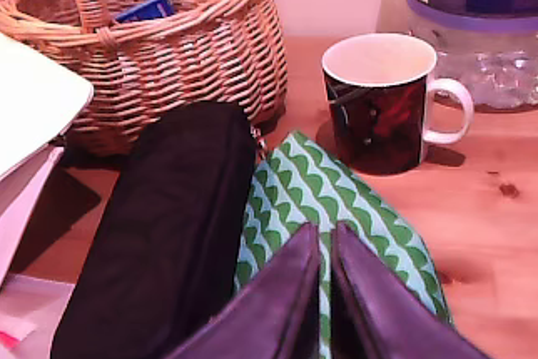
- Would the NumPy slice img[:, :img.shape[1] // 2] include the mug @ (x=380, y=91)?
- no
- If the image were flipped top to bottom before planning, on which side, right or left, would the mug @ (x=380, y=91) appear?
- right
